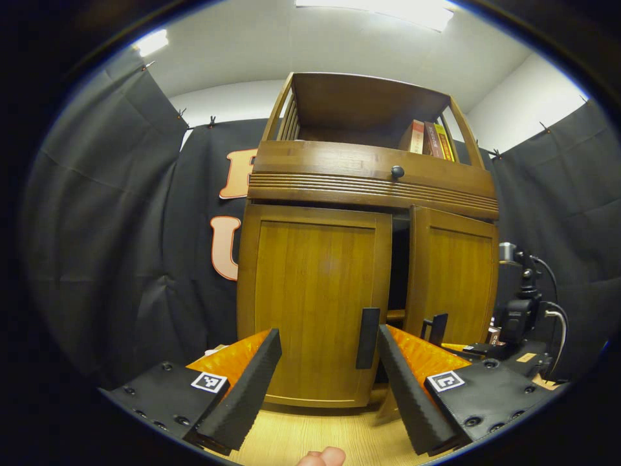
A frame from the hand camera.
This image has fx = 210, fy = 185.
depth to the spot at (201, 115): 109.6 centimetres
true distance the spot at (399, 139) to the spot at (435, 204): 61.1 centimetres
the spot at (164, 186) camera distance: 85.5 centimetres
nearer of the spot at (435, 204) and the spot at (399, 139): The spot at (435, 204)
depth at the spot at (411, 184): 37.0 centimetres
